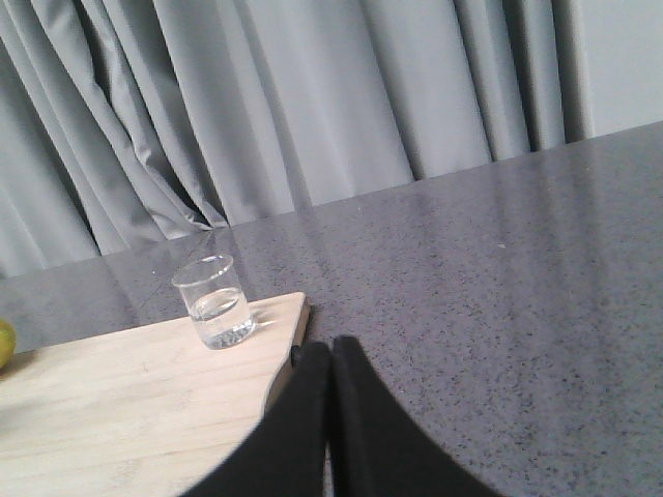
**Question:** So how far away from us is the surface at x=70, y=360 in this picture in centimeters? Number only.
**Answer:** 45.2

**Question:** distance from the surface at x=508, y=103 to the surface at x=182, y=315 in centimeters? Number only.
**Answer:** 49.5

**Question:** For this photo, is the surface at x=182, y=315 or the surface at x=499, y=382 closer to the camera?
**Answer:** surface at x=499, y=382

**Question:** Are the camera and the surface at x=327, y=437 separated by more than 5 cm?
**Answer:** Yes.

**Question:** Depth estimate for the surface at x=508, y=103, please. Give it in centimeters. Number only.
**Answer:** 68.5

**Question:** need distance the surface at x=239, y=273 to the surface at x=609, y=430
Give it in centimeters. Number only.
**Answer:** 42.1

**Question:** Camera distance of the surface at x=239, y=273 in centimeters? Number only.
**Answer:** 58.9

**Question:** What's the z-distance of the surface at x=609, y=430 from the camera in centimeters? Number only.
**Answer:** 25.1

